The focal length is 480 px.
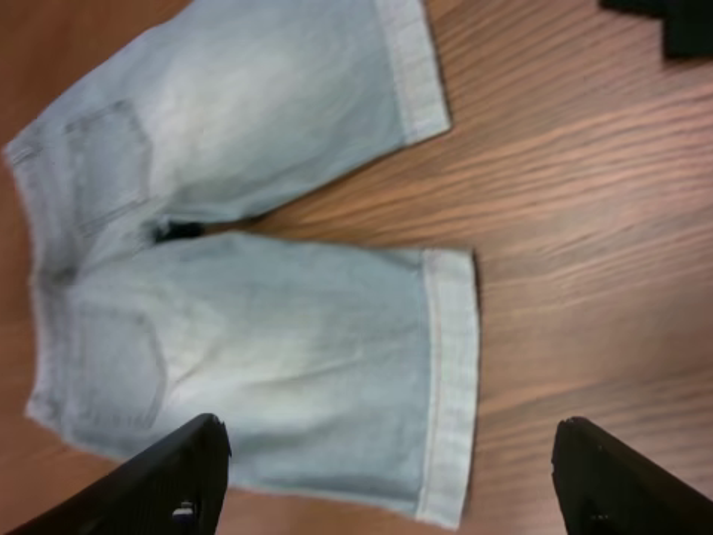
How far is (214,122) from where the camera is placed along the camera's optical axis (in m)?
0.464

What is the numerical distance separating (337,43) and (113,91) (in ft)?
0.959

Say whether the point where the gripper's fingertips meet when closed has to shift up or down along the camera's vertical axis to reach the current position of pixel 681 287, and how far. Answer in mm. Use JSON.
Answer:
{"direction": "up", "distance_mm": 22}

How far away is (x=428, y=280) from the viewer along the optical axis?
0.352 m

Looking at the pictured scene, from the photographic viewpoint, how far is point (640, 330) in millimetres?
283

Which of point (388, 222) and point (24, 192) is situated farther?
point (24, 192)

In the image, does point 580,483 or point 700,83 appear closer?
point 580,483

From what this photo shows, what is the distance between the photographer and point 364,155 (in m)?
0.381

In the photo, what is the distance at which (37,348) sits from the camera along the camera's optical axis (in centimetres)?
62.3

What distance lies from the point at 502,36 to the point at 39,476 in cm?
71.8

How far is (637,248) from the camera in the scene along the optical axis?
0.283 meters

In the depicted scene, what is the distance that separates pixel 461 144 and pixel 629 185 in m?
0.114

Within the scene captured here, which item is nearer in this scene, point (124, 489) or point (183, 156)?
point (124, 489)

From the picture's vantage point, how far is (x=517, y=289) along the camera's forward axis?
32.2cm

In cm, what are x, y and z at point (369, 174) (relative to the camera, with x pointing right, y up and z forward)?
(1.1, 7.3, 38.0)

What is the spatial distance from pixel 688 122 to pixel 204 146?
1.305 feet

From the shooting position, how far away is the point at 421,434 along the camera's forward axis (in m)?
0.359

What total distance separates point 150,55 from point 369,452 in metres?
0.447

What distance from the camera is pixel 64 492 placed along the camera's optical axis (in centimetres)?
60.0

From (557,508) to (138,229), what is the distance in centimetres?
46.4

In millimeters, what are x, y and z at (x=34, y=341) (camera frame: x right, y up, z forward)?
(-402, -92, 628)

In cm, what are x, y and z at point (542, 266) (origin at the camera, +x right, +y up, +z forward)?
(12.4, 0.0, 31.3)

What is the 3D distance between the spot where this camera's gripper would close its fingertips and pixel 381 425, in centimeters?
29.6

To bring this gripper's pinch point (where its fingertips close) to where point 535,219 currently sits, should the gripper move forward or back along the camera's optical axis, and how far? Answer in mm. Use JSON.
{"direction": "forward", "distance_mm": 220}

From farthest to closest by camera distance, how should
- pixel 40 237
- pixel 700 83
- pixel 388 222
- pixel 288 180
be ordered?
pixel 40 237 > pixel 288 180 > pixel 388 222 > pixel 700 83

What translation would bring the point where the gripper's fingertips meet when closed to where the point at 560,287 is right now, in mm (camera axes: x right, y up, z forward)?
(128, 21, 212)

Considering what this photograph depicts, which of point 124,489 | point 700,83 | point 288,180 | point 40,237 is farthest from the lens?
point 40,237
